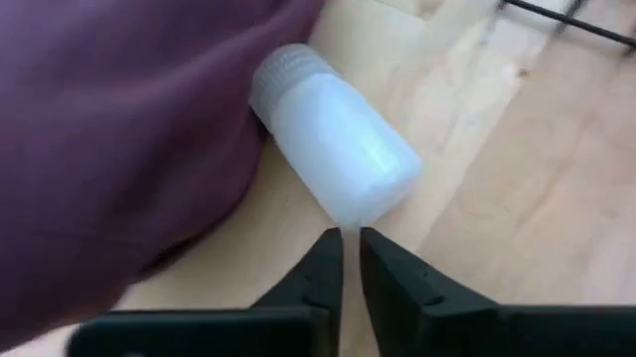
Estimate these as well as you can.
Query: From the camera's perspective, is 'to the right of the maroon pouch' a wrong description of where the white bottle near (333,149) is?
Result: No.
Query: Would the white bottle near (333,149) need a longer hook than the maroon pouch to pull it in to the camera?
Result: Yes.
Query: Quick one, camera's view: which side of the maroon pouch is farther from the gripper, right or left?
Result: Left.
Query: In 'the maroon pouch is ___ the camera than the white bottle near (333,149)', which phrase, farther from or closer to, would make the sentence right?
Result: Closer to.
